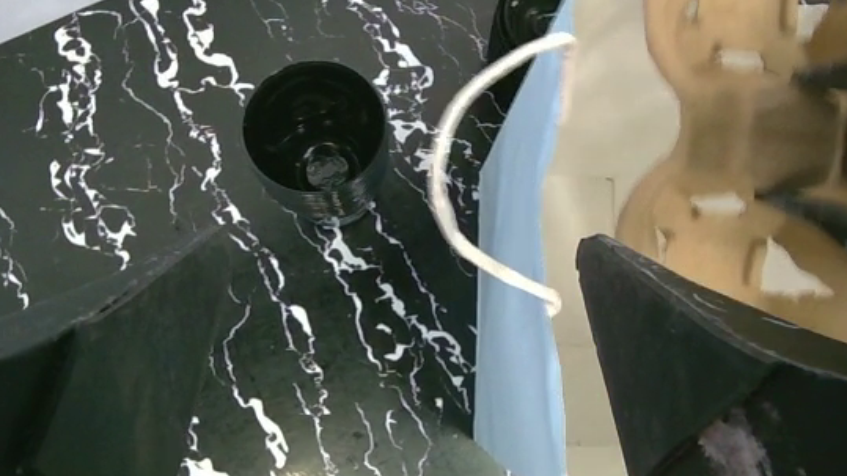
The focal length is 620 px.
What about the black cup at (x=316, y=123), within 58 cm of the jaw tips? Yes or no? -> yes
